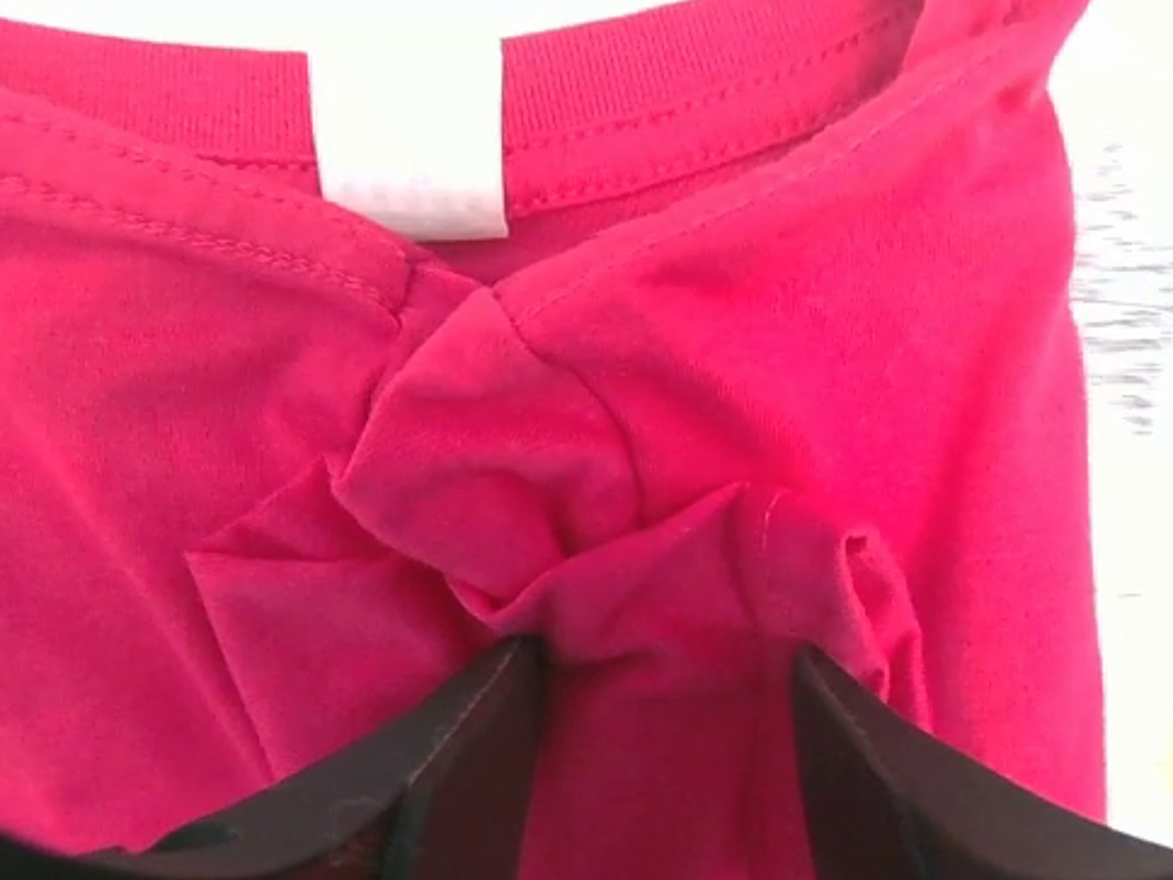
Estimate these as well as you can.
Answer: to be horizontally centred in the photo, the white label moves right.
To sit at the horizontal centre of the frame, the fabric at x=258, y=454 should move right.
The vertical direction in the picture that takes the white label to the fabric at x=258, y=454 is down.
